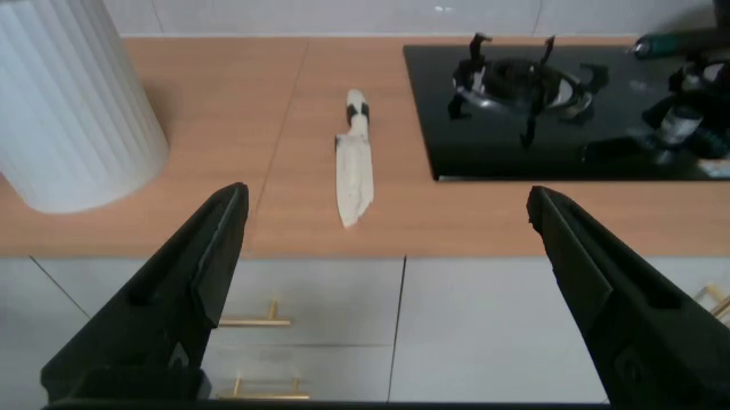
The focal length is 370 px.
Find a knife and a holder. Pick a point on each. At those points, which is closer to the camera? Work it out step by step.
Knife: at (355, 171), depth ≈ 41.0 cm
Holder: at (69, 108), depth ≈ 33.1 cm
Depths: 33.1 < 41.0
Answer: holder
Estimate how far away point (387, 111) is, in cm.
52.7
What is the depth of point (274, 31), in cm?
77.4
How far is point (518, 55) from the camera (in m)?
0.666
